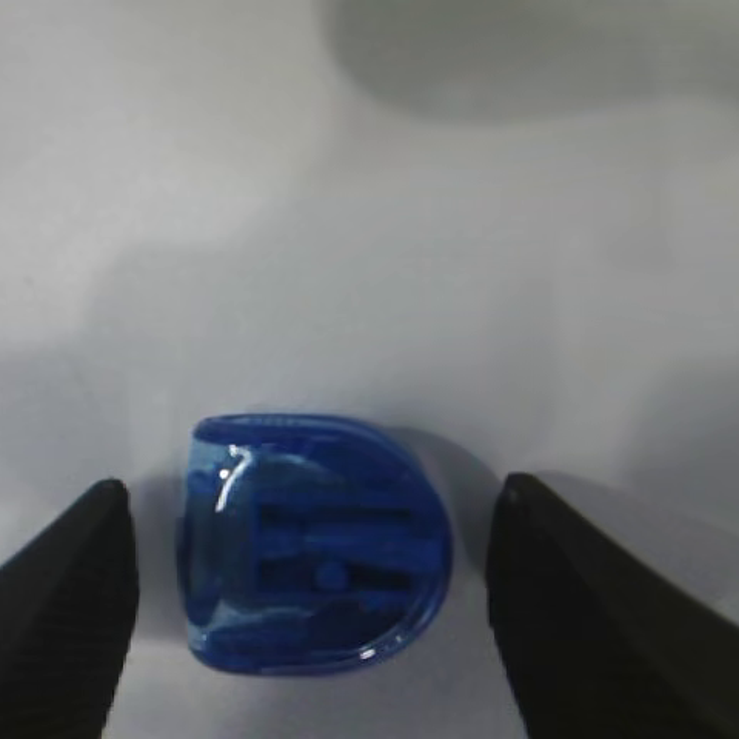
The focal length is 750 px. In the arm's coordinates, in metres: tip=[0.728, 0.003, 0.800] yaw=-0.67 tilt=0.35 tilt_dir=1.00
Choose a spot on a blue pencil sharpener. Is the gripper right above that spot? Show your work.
Blue pencil sharpener: at (316, 562)
Spot straight below the gripper: (307, 498)
Offset right in the picture ≈ 0.001 m
Offset up in the picture ≈ -0.007 m
Picture right, in the arm's axes = (cos(yaw), sin(yaw)) = (cos(-0.67), sin(-0.67)) = (0.784, -0.621)
Picture up, in the arm's axes = (-sin(yaw), cos(yaw)) = (0.621, 0.784)
Move = offset right × picture right + offset up × picture up = 0.001 × (0.784, -0.621) + (-0.007) × (0.621, 0.784) = (-0.004, -0.006) m
New position = tip + move = (0.728, 0.003) + (-0.004, -0.006) = (0.724, -0.003) m
Length of the move = √((-0.004)² + (-0.006)²) = 0.007 m
Lined up (within 0.02 m)? 0.007 < 0.02, so yes
